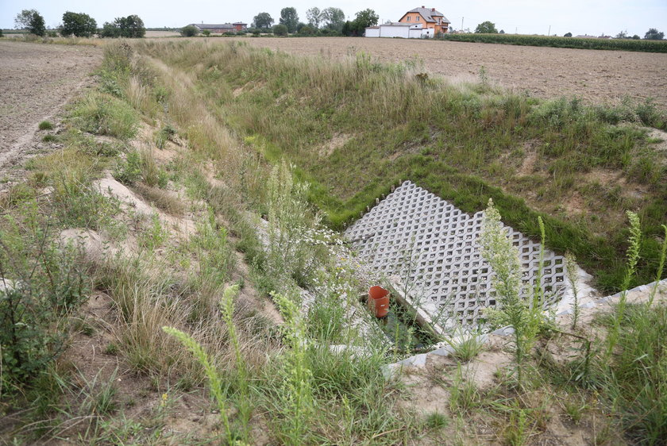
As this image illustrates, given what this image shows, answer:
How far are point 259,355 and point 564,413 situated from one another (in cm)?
225

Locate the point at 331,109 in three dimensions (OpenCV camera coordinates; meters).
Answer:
(-0.07, -4.01, 13.14)

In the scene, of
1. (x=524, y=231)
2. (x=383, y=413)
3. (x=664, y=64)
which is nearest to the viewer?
(x=383, y=413)

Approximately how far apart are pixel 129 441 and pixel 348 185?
8.34 metres

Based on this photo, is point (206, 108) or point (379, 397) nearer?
point (379, 397)

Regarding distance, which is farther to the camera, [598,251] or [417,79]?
[417,79]

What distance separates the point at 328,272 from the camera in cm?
646

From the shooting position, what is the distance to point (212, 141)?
35.4 ft

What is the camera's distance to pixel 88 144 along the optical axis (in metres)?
6.78

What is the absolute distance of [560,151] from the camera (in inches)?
299

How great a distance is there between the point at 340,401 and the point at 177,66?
28.8 m

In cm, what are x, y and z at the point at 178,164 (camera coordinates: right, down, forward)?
(-333, -125, 802)

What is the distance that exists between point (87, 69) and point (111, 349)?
19.0 meters

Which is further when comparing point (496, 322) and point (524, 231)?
point (524, 231)

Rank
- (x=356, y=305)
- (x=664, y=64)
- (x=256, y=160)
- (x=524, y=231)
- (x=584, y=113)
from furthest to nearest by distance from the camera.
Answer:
(x=664, y=64)
(x=256, y=160)
(x=584, y=113)
(x=524, y=231)
(x=356, y=305)

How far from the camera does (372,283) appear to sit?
686 centimetres

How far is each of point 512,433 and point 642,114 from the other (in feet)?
26.6

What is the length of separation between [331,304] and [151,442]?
2.39 m

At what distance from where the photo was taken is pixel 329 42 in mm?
43906

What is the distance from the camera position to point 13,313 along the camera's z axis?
238 centimetres

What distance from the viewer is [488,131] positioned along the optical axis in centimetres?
905

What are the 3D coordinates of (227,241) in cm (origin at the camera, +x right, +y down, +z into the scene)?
(-160, 28, 562)

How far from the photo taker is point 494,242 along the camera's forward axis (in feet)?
8.66
